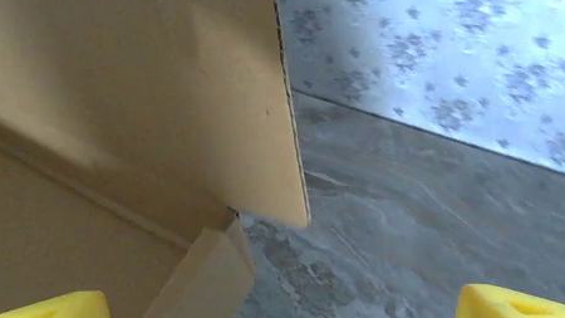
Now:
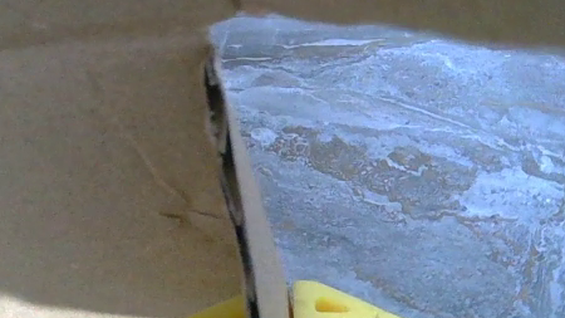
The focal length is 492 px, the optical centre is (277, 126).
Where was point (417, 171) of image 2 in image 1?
[321, 281]
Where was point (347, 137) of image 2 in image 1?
[293, 242]
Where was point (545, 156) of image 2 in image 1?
[404, 306]
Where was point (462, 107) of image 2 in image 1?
[373, 253]
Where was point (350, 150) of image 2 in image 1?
[290, 251]
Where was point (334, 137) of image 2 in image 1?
[286, 239]
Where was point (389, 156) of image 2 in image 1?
[311, 265]
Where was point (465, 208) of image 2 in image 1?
[335, 316]
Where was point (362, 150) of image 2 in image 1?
[297, 254]
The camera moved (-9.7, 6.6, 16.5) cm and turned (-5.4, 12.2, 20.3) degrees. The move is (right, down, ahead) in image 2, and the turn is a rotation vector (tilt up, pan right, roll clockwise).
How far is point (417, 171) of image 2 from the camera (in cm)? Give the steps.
Match in image 1: (321, 281)
Lens distortion: small
With the camera's turn undone = (321, 281) rotated by (5.4, -12.2, -20.3) degrees = (260, 225)
Disparity in x = 260 - 417 = -157 px
Pixels from centre = 260 - 277 = -17 px
Depth = (focal length · move right - pixels from centre · move ahead) / disparity = (492 · (-9.7) - (-17) · 16.5) / (-157) = (-4772.4 - (-280.5)) / (-157) = -4491.9 / (-157) = 28.6 cm
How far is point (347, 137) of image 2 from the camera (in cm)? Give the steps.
Match in image 1: (293, 242)
Lens distortion: small
With the camera's turn undone = (293, 242) rotated by (5.4, -12.2, -20.3) degrees = (221, 201)
Disparity in x = 221 - 347 = -126 px
Pixels from centre = 221 - 277 = -56 px
Depth = (focal length · move right - pixels from centre · move ahead) / disparity = (492 · (-9.7) - (-56) · 16.5) / (-126) = (-4772.4 - (-924)) / (-126) = -3848.4 / (-126) = 30.5 cm
